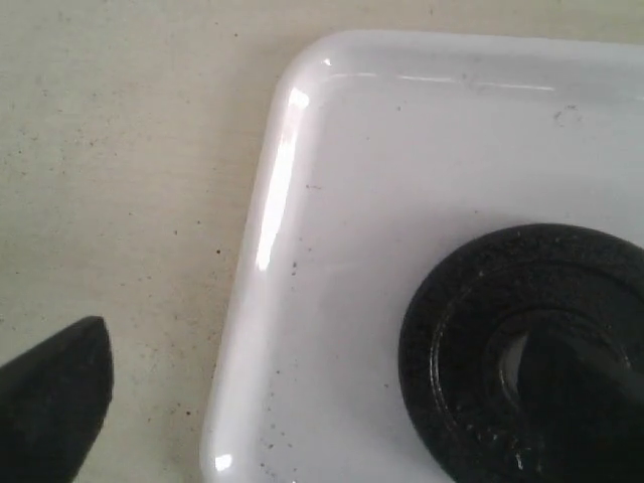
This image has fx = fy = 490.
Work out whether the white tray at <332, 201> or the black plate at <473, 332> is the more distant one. The white tray is the farther one.
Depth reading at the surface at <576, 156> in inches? 6.4 inches from the camera.
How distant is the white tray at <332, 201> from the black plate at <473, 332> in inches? Around 2.7 inches.
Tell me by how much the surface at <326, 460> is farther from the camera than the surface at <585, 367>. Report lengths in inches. The surface at <326, 460> is 3.5 inches farther back.
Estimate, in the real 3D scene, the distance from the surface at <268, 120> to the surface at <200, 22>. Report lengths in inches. About 2.4 inches.
